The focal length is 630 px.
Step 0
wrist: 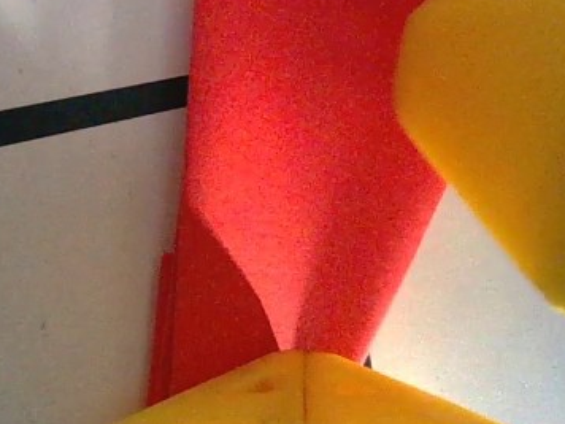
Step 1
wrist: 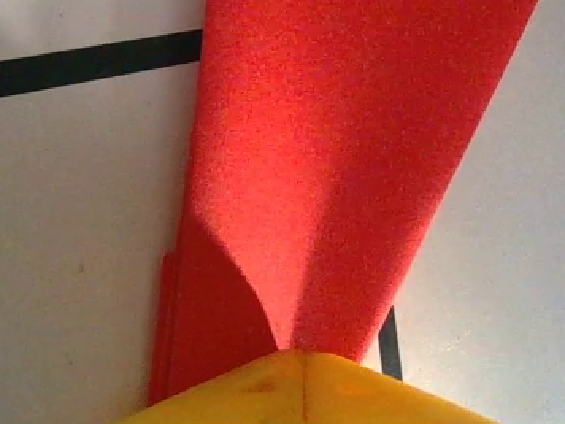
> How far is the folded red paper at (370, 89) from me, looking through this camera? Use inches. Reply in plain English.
3.6 inches or so.
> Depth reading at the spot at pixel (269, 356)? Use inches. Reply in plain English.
3.6 inches from the camera.
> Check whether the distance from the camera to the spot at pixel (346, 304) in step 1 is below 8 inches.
yes
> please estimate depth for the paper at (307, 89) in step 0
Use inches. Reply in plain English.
Somewhere near 3.4 inches.
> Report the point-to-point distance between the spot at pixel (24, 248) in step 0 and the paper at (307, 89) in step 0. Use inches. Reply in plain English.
The distance is about 1.6 inches.
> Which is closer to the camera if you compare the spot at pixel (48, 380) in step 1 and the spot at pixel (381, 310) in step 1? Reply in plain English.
That's the spot at pixel (48, 380) in step 1.
